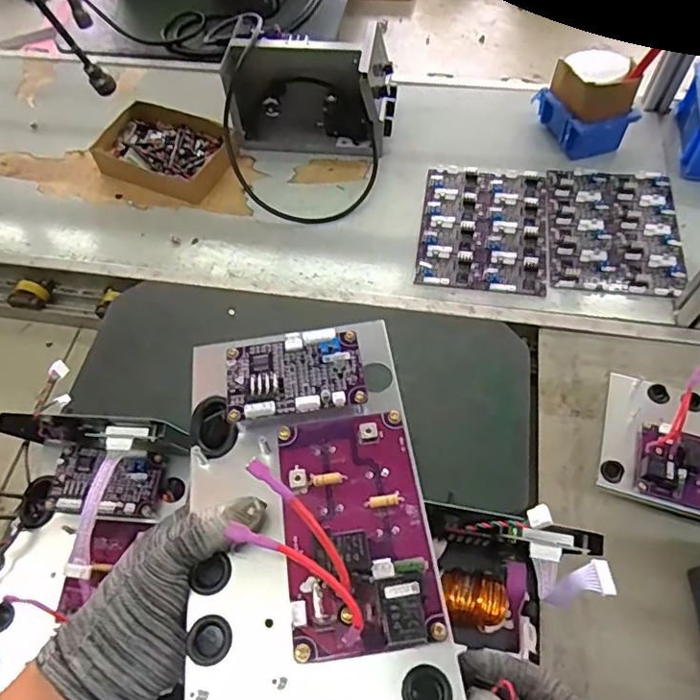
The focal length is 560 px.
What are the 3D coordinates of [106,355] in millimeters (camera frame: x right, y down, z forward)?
(-339, 8, 770)

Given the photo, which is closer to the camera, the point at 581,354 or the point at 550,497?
the point at 550,497

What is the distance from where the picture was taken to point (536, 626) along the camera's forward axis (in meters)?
0.563

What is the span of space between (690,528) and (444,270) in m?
0.439

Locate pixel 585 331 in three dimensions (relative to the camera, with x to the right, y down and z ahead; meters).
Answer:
(0.321, -0.025, 0.762)

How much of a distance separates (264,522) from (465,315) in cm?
49.9

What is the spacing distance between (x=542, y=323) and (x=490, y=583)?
389 millimetres

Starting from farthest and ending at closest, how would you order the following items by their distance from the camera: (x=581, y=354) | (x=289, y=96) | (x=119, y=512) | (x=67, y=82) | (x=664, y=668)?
(x=67, y=82) > (x=289, y=96) > (x=581, y=354) > (x=664, y=668) > (x=119, y=512)

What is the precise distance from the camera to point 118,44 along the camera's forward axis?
1.192 m

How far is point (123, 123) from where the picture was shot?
3.214ft

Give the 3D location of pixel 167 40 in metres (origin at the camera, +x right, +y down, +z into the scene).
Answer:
(-0.376, -0.637, 1.144)

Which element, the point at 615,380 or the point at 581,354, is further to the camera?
the point at 581,354

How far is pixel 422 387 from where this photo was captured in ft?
2.444

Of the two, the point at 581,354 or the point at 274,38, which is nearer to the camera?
the point at 581,354

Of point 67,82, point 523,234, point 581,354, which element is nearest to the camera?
point 581,354

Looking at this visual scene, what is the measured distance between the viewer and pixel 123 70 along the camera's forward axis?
44.82 inches

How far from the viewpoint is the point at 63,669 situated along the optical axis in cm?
30.5

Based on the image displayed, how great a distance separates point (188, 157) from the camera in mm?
935

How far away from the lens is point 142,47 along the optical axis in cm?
121.2

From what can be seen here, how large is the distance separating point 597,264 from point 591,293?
1.96 inches

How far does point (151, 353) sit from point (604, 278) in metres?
0.647

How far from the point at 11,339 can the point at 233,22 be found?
65.1 cm

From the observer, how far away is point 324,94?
3.074 feet
